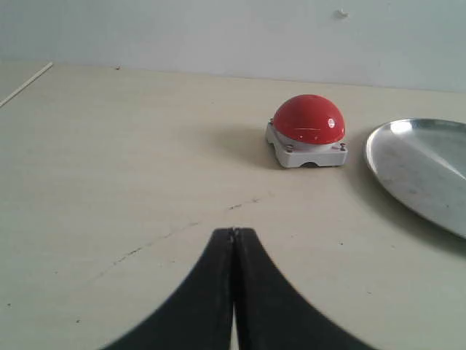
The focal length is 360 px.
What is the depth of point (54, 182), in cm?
41.9
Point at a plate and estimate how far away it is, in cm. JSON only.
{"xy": [415, 156], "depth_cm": 50.2}
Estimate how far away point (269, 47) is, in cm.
66.5
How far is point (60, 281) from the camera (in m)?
0.31
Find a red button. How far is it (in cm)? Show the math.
Position in the image: (308, 118)
Opposite edges: (273, 119), (343, 119)
Apparent size = 343 - 273 = 70 px
Actual size ~ 9.0 cm
Depth = focal length * actual size / apparent size = 360 * 9.0 / 70 = 46.3 cm
